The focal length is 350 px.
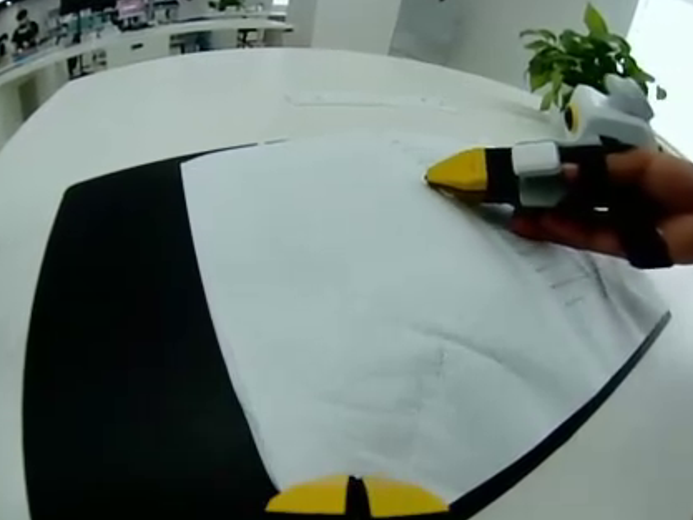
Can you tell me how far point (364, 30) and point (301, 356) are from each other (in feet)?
10.190

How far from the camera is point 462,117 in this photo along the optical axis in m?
0.533

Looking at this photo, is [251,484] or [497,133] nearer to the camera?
[251,484]

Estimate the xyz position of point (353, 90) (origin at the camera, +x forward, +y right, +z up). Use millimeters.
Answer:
(526, 9, 279)

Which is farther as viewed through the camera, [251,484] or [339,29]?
[339,29]

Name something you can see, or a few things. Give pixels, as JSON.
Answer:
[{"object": "green plant", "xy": [580, 57]}]

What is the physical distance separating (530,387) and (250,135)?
1.051ft

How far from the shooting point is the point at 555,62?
2.126 feet

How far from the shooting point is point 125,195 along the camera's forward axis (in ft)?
0.753

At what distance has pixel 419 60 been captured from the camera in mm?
3037

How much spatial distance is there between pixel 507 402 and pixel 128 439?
0.546 ft

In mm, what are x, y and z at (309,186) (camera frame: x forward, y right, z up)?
(254, -27, 54)

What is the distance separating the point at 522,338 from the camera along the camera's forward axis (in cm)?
17.0

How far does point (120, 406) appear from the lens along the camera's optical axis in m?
0.116

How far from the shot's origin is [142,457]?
0.336ft

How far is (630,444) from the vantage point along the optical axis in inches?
5.21

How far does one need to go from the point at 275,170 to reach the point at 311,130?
110 millimetres

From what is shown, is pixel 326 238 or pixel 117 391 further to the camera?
pixel 326 238
